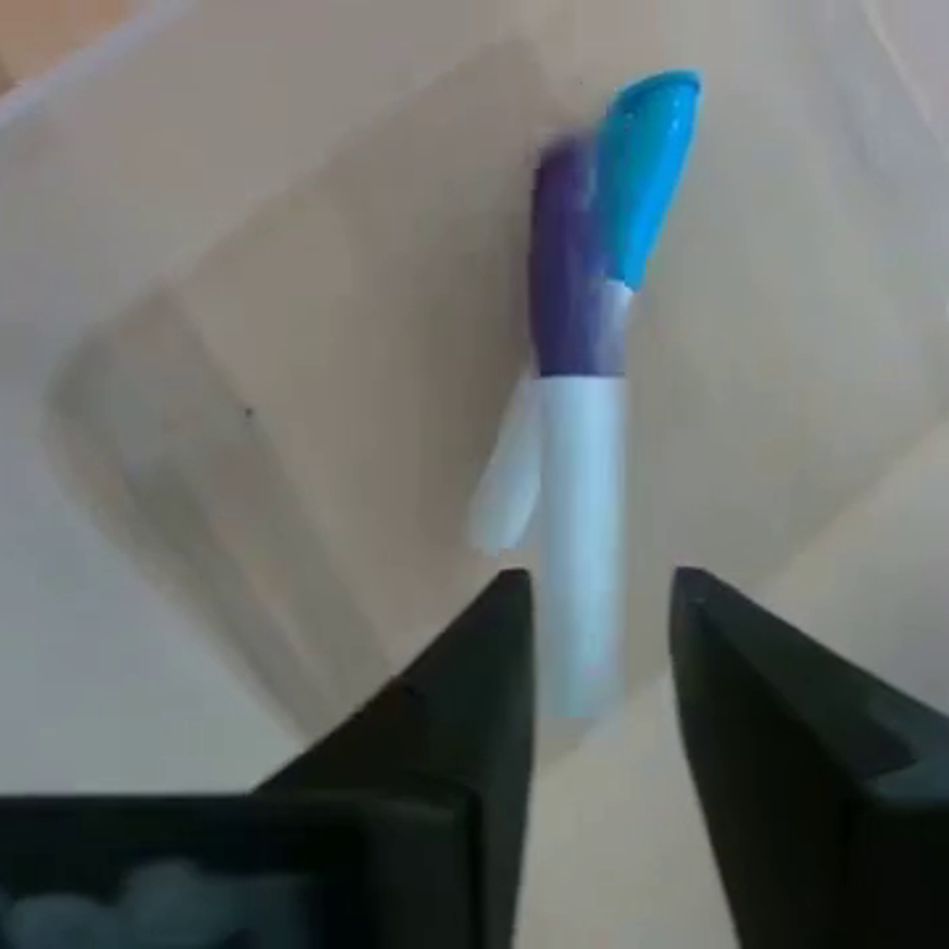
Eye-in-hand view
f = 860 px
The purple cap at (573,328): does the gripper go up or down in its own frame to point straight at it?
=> up
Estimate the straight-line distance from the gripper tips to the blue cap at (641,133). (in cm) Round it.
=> around 8 cm
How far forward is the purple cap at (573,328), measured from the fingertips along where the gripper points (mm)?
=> around 42 mm
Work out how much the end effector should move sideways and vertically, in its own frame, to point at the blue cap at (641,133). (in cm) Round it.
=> right 1 cm and up 6 cm
